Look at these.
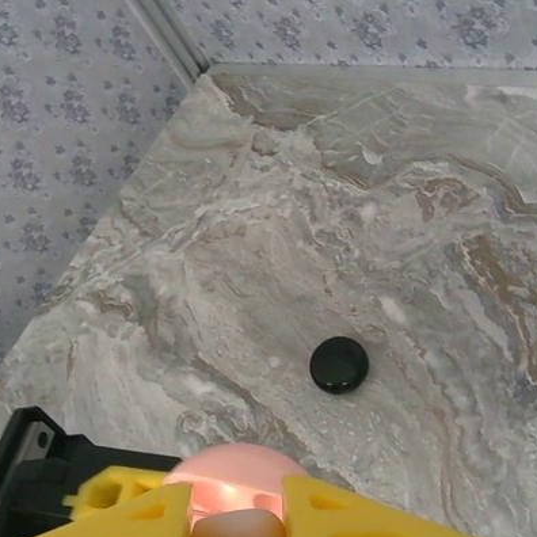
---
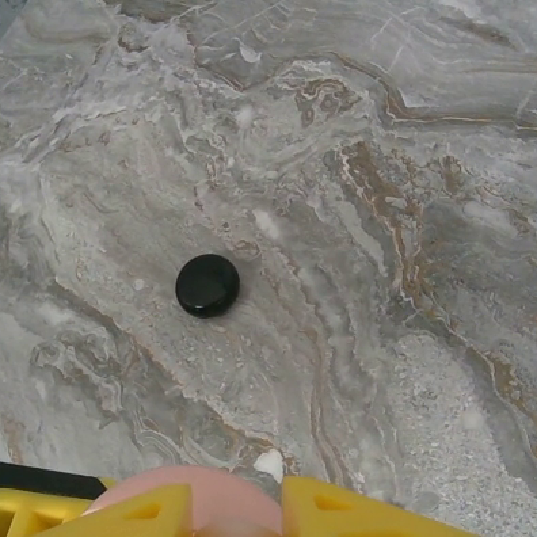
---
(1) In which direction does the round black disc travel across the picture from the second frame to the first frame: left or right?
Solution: right
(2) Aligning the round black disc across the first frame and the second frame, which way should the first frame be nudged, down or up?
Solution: up
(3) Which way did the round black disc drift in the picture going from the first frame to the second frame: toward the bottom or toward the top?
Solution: toward the top
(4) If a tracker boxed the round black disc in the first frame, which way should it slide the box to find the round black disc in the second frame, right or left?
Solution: left
